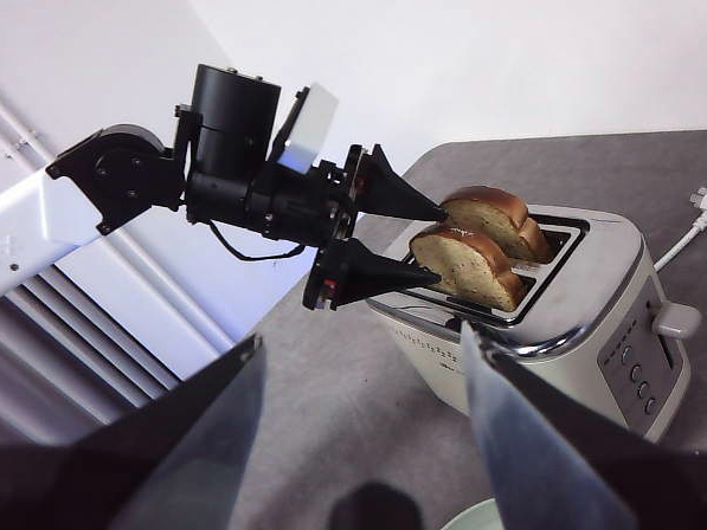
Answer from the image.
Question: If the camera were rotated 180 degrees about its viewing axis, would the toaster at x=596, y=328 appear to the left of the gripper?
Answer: yes

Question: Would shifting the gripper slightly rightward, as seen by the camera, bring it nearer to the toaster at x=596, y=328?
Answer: yes

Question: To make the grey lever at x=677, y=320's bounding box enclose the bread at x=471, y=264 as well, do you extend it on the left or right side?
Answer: left

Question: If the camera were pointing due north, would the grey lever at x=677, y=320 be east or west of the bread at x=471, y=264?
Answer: east

